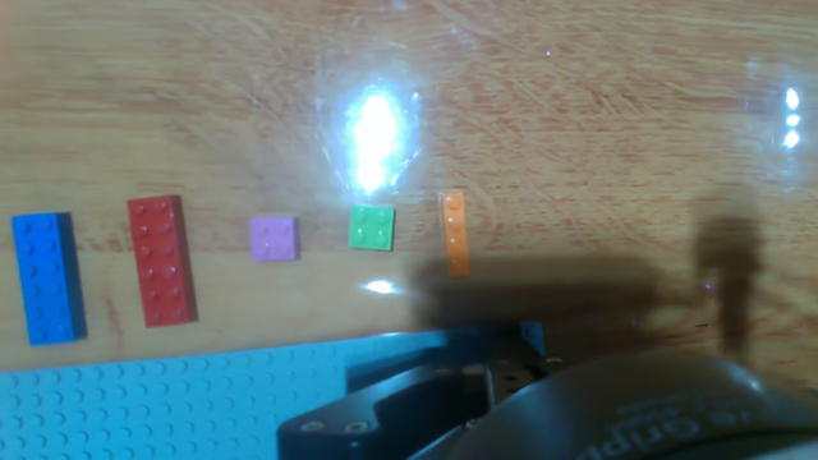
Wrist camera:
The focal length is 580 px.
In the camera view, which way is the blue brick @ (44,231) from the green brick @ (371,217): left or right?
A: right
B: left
B
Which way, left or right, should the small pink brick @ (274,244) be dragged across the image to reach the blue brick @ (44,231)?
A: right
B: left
B
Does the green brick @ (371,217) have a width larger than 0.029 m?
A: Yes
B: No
B
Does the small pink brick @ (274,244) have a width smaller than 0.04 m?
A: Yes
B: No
A
